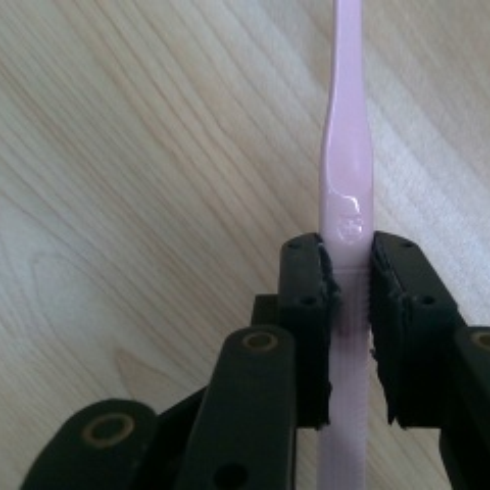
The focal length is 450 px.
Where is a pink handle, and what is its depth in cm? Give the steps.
Location: (346, 205)
Endpoints: (323, 244), (370, 245)
Apparent size = √((370 − 323)² + (245 − 244)²) = 47 px
True size ≈ 1.0 cm
Depth = focal length × true size ÷ apparent size = 450 × 1.0 ÷ 47 = 9.6 cm
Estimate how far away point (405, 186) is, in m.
0.15
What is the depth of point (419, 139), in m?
0.15
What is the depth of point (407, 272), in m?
0.09
